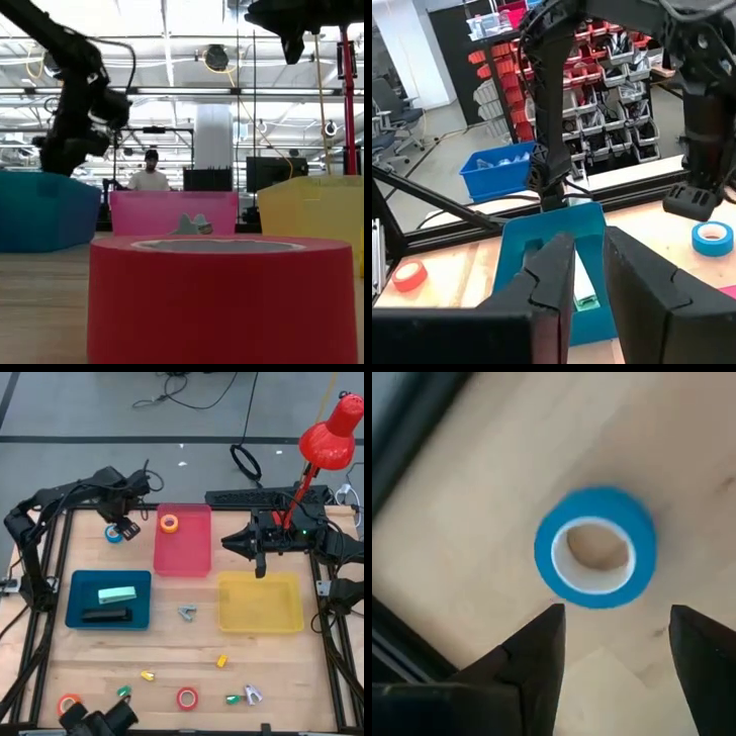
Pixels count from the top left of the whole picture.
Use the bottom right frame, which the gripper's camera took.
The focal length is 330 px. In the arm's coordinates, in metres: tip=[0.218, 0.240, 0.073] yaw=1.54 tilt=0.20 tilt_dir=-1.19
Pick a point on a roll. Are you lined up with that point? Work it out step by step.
Roll: at (595, 546)
Where the gripper would land: (626, 551)
Offset right in the image ≈ -0.019 m
Offset up in the image ≈ -0.009 m
Image right, in the arm's axes = (cos(yaw), sin(yaw)) = (cos(1.54), sin(1.54)) = (0.031, 1.000)
Image up, in the arm's axes = (-sin(yaw), cos(yaw)) = (-1.000, 0.031)
Move = offset right · image right + offset up · image up = -0.019 · (0.031, 1.000) + (-0.009) · (-1.000, 0.031) = (0.008, -0.019) m
Target = tip + move = (0.218, 0.240) + (0.008, -0.019) = (0.226, 0.221) m
Distance to move = √(0.008² + (-0.019)²) = 0.021 m
Lined up (within 0.02 m)? 0.021 ≥ 0.02, so no
